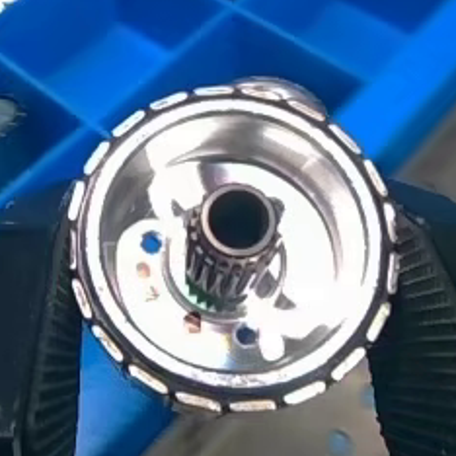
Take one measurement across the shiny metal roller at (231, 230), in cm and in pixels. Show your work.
True size ≈ 3.6 cm
Endpoints: (221, 86), (245, 411)
Apparent size = √((245 − 221)² + (411 − 86)²) = 326 px
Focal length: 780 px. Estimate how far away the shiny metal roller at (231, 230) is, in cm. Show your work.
Depth = focal length × true size / apparent size = 780 × 3.6 / 326 = 8.6 cm
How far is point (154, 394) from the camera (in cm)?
8.0
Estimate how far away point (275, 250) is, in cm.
8.3
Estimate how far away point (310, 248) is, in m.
0.085
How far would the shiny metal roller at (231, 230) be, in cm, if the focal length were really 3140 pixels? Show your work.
Depth = focal length × true size / apparent size = 3140 × 3.6 / 326 = 34.7 cm
